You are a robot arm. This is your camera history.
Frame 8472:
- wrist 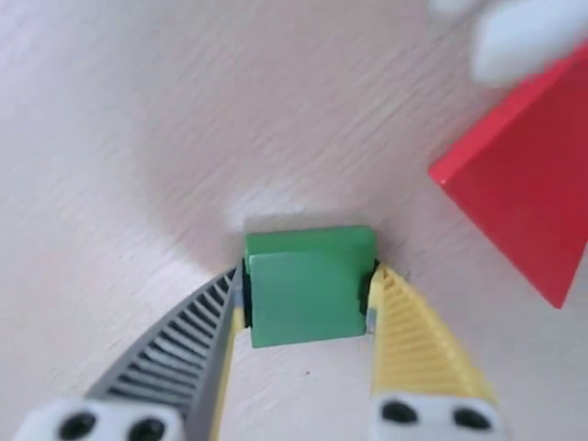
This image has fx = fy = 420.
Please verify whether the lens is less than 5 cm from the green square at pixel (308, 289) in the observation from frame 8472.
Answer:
no
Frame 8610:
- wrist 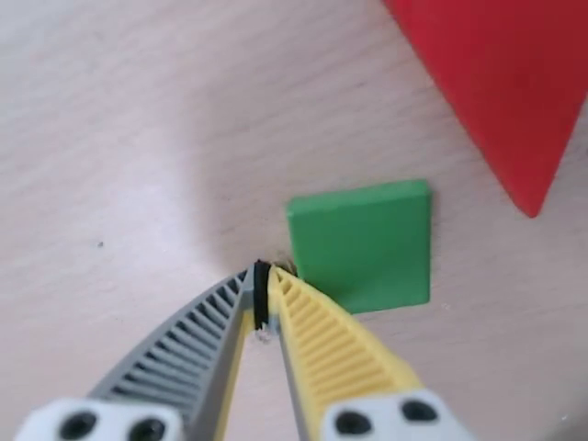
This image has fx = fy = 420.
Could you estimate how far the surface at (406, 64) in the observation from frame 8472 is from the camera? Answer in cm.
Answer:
about 11.5 cm
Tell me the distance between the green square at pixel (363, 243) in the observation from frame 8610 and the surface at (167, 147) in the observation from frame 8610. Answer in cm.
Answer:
about 5.9 cm
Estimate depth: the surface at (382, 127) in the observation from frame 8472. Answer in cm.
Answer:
about 12.2 cm
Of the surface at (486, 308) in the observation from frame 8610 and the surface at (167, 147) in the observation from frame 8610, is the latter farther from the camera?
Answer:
no
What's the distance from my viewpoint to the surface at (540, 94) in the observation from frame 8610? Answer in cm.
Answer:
about 10.0 cm
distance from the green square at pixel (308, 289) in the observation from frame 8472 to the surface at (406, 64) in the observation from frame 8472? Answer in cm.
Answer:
about 7.1 cm
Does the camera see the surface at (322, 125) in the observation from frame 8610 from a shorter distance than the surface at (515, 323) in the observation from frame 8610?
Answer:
yes
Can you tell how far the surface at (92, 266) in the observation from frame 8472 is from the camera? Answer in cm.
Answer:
about 12.9 cm
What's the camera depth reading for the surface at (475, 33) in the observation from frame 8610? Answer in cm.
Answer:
about 9.3 cm
